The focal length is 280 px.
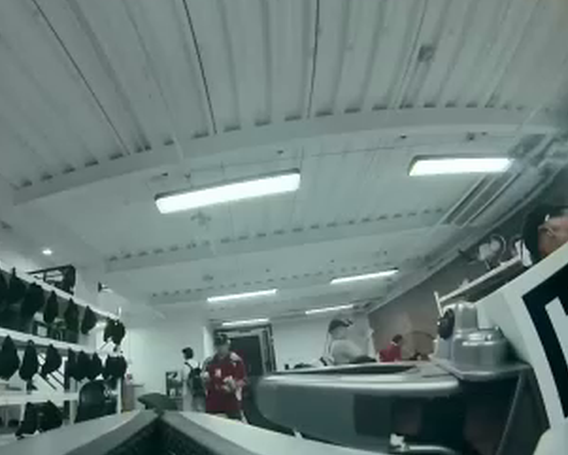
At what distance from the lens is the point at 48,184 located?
76.91 inches

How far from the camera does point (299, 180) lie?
243.8 cm

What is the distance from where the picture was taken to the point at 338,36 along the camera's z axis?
6.031ft

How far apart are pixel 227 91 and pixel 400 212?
320.0cm

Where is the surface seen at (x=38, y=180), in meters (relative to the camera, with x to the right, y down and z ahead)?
(-2.149, -0.538, 1.957)

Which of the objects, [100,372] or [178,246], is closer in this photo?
[100,372]

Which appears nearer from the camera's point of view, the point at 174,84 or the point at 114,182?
the point at 174,84

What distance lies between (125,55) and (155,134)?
70.6 centimetres

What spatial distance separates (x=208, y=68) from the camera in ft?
5.803

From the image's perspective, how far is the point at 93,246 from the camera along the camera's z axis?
3.233m

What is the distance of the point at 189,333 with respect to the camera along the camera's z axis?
5309 mm

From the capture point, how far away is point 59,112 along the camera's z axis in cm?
154.8

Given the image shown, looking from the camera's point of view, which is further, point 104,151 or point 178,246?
point 178,246

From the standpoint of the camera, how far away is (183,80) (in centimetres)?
177.5

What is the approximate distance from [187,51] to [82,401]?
2.342 m

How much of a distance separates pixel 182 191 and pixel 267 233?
192.6cm

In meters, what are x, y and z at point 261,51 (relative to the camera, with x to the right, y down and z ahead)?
(-0.072, -1.125, 1.788)

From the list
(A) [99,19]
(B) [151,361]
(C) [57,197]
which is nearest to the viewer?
(A) [99,19]

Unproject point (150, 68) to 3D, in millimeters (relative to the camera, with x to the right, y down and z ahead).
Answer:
(-751, -1042, 1592)

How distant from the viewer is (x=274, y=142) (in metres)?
2.294

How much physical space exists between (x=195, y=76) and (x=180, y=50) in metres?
0.221

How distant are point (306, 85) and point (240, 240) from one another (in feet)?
7.774

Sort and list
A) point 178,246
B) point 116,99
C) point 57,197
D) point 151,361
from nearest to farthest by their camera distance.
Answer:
point 116,99 → point 57,197 → point 178,246 → point 151,361
